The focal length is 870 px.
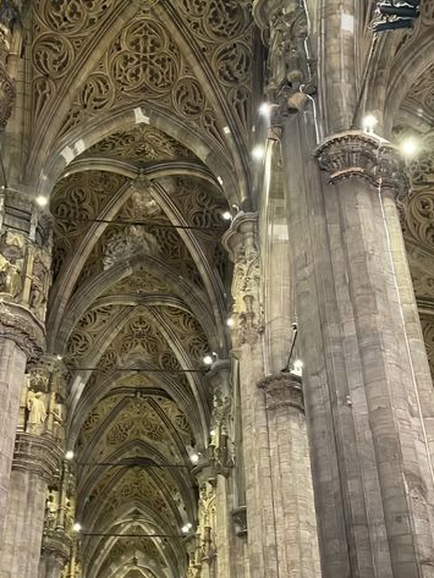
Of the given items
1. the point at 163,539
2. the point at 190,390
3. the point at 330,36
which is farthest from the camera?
the point at 163,539

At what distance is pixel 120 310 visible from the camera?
24830mm

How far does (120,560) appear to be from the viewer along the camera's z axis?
37.8 meters

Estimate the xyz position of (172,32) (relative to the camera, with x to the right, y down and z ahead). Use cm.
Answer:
(-93, -531, 1850)

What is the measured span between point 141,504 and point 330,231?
2539 centimetres

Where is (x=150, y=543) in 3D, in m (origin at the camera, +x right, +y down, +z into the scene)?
(-2.84, 11.01, 36.64)

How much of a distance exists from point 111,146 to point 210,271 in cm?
403

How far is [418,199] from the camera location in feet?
58.8

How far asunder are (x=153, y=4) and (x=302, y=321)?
10.2m

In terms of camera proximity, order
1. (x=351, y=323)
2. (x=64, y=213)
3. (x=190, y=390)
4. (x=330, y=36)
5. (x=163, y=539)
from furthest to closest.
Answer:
(x=163, y=539)
(x=190, y=390)
(x=64, y=213)
(x=330, y=36)
(x=351, y=323)

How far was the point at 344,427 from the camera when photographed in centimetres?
905

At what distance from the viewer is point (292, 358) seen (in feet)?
48.5

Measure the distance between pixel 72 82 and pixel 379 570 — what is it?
13.2 metres

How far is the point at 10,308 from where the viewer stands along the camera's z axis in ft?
46.8

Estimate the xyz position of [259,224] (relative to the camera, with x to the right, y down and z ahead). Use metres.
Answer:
(0.81, -1.23, 16.82)

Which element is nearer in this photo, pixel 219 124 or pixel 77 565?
pixel 219 124

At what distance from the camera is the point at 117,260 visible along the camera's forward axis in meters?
22.9

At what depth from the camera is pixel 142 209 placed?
22.0 metres

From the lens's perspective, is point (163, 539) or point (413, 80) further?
point (163, 539)

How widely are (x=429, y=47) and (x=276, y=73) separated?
7.85 feet

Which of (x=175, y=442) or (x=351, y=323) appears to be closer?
(x=351, y=323)

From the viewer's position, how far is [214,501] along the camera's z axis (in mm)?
21595

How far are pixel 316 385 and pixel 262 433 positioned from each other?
16.3 feet
